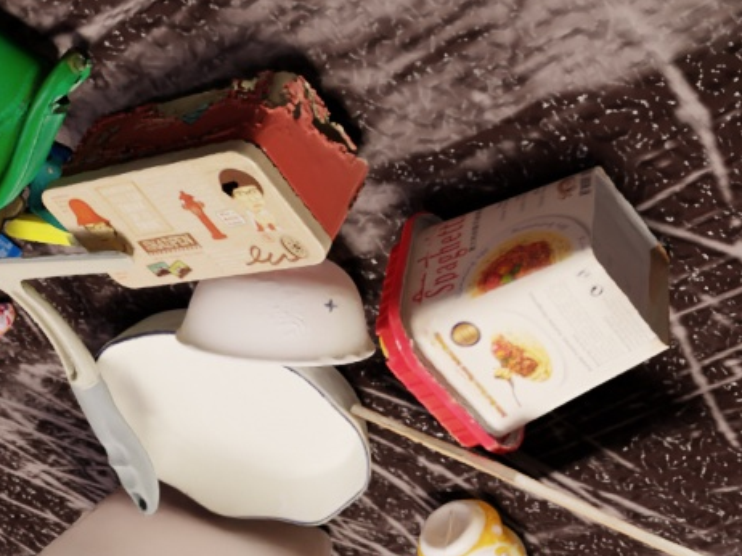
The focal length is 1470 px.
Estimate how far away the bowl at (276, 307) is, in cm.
85.8
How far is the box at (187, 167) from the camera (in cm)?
81.2
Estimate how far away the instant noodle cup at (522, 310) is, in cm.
77.6
